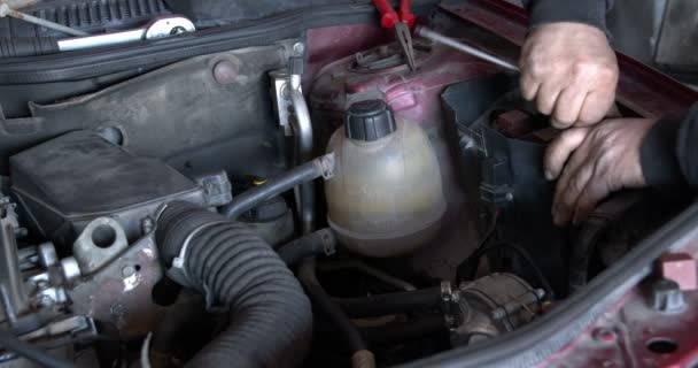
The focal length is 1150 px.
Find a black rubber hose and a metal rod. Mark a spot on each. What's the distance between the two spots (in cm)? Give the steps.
Black rubber hose: at (274, 188), depth: about 140.8 cm
Metal rod: at (465, 48), depth: about 148.2 cm
Offset across the image: about 30.0 cm
Depth offset = 148.2 - 140.8 = 7.4 cm
Distance = sqrt(offset across the image^2 + depth offset^2) = sqrt(30.0^2 + 7.4^2) = 30.9 cm
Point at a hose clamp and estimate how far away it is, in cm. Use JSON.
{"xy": [181, 257], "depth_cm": 122.6}
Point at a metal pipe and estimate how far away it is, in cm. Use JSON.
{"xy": [302, 142], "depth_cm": 148.8}
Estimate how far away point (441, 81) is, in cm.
149.3
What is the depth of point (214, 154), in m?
1.550
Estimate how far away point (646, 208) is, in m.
1.230
